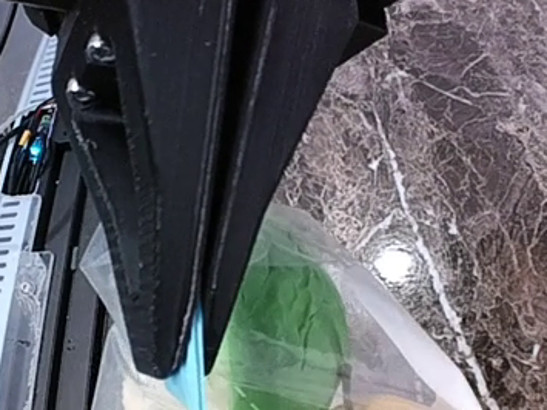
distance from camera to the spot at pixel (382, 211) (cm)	34.3
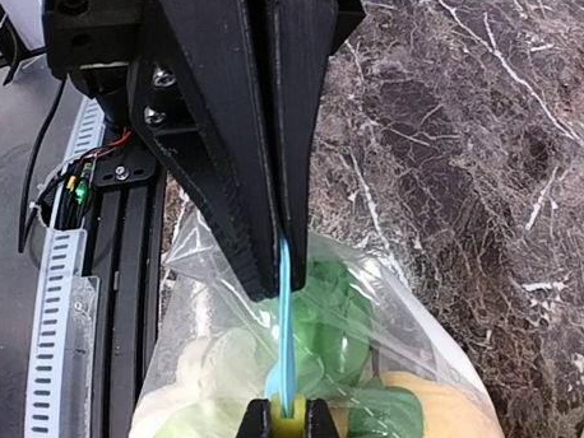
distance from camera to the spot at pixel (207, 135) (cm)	9.8
